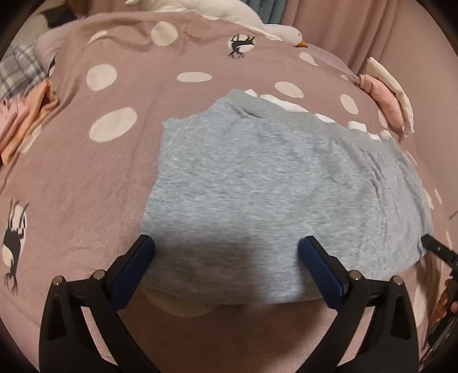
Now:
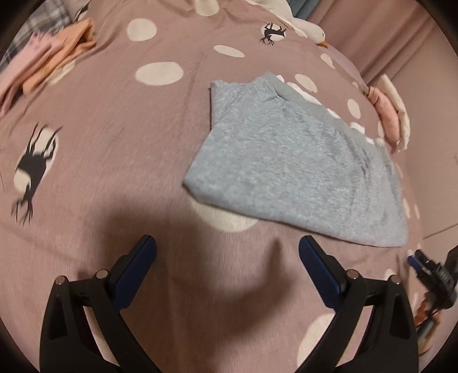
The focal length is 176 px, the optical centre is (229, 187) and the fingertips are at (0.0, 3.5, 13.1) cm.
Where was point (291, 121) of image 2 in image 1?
[269, 146]
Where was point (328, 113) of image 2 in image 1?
[318, 119]
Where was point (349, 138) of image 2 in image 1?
[350, 145]
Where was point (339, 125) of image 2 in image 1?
[334, 131]
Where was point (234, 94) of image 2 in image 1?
[185, 132]
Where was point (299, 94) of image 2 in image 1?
[276, 105]
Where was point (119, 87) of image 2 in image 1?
[74, 151]
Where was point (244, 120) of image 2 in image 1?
[201, 159]
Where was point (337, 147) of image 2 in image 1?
[335, 162]
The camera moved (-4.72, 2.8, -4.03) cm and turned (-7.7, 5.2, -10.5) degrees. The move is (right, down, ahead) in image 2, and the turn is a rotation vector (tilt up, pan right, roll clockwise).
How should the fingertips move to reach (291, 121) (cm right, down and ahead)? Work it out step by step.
In image 1: (269, 146)
Lens distortion: too large to triangulate
Estimated depth ≈ 19.9 cm
Right of the camera ≈ 7.8 cm
Down from the camera ≈ -8.3 cm
From the fingertips = (right, down, depth) - fingertips = (7.8, -8.3, 19.9) - (0.0, 3.5, 13.1) = (7.8, -11.8, 6.8) cm
Between the fingers? no
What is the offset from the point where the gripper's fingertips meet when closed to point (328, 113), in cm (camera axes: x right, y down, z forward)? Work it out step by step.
In image 1: (318, 119)
Lens distortion: too large to triangulate
Estimated depth ≈ 23.9 cm
Right of the camera ≈ 16.4 cm
Down from the camera ≈ -12.3 cm
From the fingertips = (right, down, depth) - fingertips = (16.4, -12.3, 23.9) - (0.0, 3.5, 13.1) = (16.4, -15.8, 10.8) cm
Between the fingers? no
